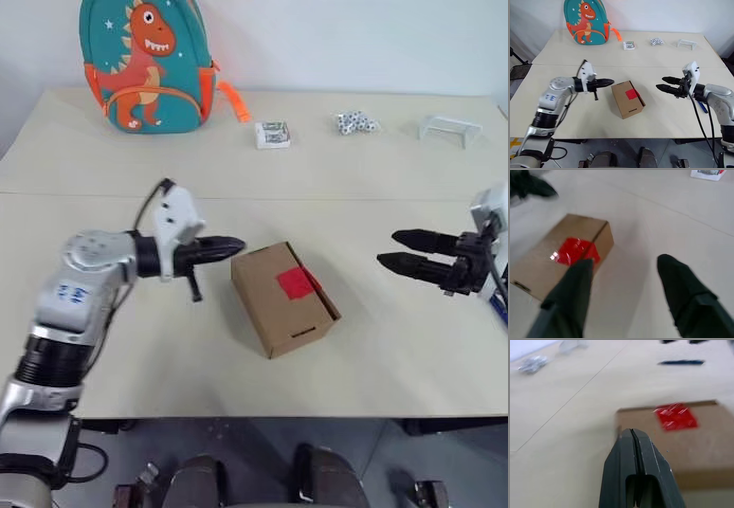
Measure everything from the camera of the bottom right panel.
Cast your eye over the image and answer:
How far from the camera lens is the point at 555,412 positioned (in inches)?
11.80

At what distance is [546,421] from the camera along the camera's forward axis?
0.914 feet

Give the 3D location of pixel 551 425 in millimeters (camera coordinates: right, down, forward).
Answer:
(-138, 1, 269)

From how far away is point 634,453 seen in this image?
0.06 meters

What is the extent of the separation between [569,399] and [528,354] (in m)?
0.36

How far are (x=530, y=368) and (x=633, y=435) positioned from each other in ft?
1.80

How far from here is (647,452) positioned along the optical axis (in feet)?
0.21

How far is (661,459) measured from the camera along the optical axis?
0.208 feet

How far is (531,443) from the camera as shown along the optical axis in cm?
23.8

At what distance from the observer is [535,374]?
1.492 ft

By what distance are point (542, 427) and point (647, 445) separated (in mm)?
259

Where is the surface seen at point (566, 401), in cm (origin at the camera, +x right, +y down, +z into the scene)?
(-13.1, -5.6, 32.6)

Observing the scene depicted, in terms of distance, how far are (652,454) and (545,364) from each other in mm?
593

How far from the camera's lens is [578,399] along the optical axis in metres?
0.33

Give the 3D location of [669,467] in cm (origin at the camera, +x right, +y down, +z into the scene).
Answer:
(2.1, 1.9, 6.0)

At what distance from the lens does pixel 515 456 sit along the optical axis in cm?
22.2
